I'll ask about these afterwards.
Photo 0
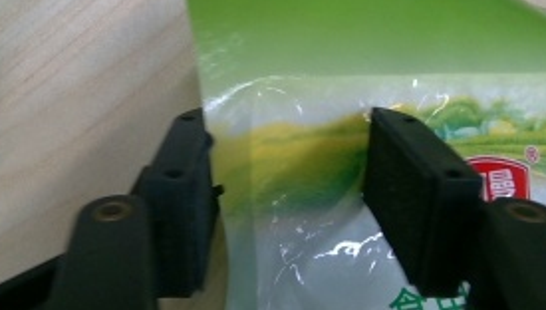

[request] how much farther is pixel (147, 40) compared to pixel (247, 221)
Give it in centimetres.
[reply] 2.3
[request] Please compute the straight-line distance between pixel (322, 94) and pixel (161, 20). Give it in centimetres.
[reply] 5.6
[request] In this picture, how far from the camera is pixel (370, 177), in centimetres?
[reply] 10.0
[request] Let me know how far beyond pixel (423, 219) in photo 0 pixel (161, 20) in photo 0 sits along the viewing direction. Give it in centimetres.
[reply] 4.5
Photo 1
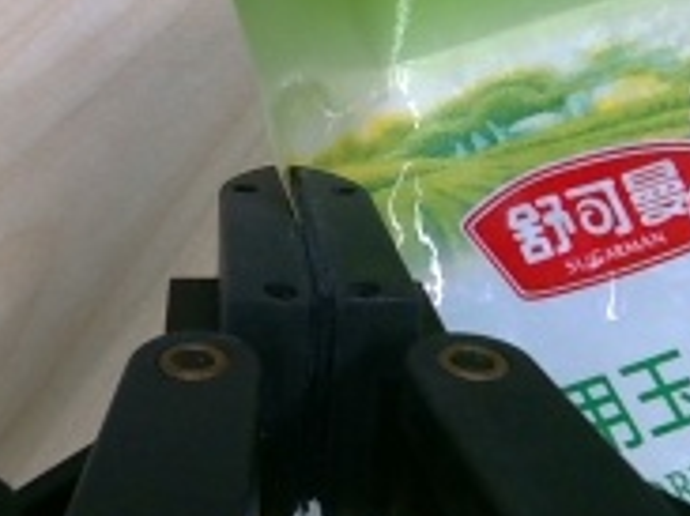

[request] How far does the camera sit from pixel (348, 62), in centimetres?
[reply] 13.8
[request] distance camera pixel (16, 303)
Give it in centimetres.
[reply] 14.5
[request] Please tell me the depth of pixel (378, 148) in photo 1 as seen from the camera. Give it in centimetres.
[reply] 13.8
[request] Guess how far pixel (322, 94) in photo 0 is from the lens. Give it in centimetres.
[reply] 10.0
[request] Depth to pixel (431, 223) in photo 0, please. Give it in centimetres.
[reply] 7.7
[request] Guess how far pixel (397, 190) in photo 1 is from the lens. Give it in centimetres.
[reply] 13.7
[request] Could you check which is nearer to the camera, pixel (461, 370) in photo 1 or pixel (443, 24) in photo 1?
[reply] pixel (461, 370) in photo 1
